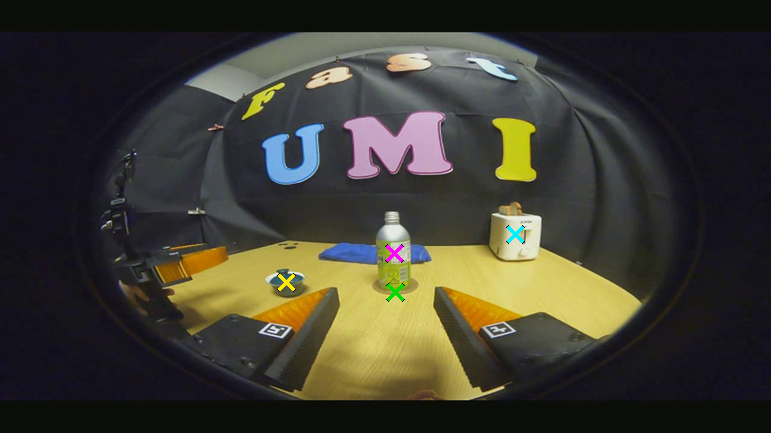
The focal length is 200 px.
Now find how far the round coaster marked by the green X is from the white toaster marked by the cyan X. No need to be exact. Approximately 355mm
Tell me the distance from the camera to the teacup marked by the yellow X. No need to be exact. Approximately 327mm
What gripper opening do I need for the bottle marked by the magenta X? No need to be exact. Approximately 61mm
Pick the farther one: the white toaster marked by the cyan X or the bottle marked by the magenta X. The white toaster
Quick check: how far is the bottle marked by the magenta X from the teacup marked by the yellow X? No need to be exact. Approximately 209mm
